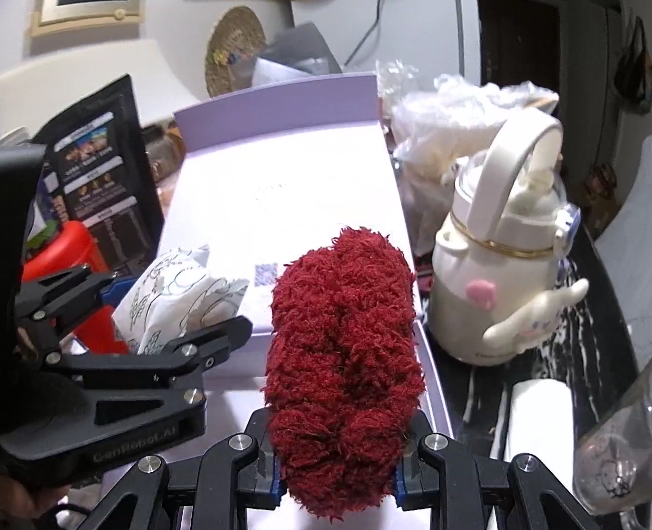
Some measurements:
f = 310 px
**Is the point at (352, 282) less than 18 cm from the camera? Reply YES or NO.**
YES

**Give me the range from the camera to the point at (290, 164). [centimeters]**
28 cm.

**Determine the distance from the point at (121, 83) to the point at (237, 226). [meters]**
It comes to 0.22 m.

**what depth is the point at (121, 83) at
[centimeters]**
About 23 cm from the camera.

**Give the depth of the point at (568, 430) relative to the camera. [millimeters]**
Depth: 141 mm.

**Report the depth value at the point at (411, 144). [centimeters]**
Around 26 cm.

